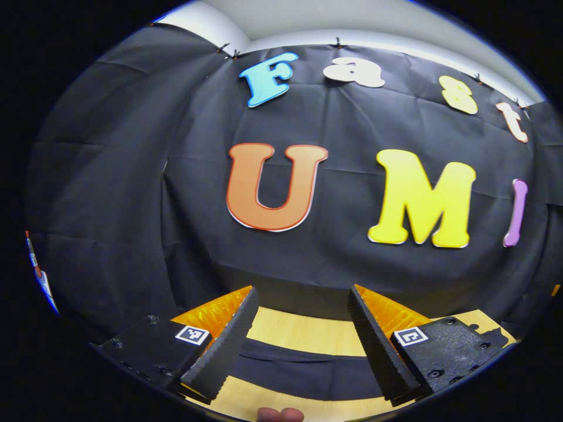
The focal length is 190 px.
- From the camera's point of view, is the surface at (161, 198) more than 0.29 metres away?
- yes
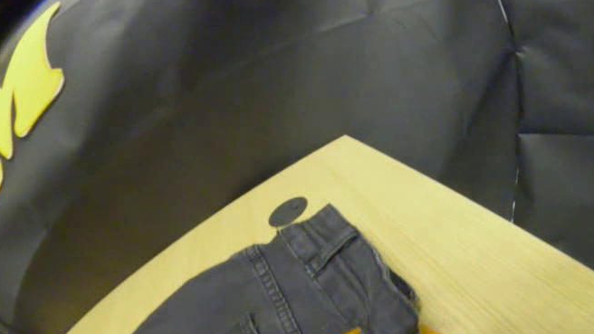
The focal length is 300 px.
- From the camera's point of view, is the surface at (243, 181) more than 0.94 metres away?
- no
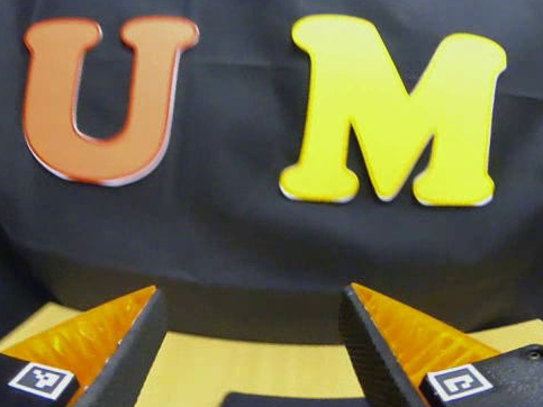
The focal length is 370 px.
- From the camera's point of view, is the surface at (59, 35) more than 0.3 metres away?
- yes
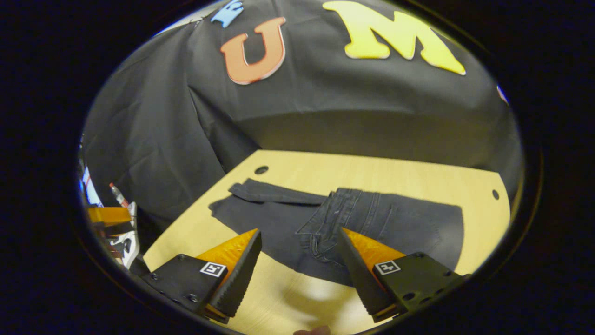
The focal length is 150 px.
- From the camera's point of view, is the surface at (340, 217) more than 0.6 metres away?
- no
